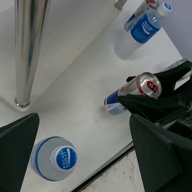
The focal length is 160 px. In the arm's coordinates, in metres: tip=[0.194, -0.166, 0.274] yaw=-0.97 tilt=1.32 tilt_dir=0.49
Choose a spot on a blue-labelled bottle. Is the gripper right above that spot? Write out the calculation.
Blue-labelled bottle: at (55, 159)
Going straight down, the gripper lands at: (59, 134)
Gap right in the picture ≈ -0.012 m
Gap up in the picture ≈ -0.037 m
Picture right, in the arm's axes = (cos(yaw), sin(yaw)) = (cos(-0.97), sin(-0.97)) = (0.565, -0.825)
Picture up, in the arm's axes = (-sin(yaw), cos(yaw)) = (0.825, 0.565)
Move = gap right * picture right + gap up * picture up = -0.012 * (0.565, -0.825) + (-0.037) * (0.825, 0.565) = (-0.037, -0.011) m
Goal = tip + move = (0.194, -0.166) + (-0.037, -0.011) = (0.157, -0.177) m
Length of the move = sqrt((-0.037)^2 + (-0.011)^2) = 0.039 m
Lined up (within 0.02 m)? 0.039 >= 0.02, so no
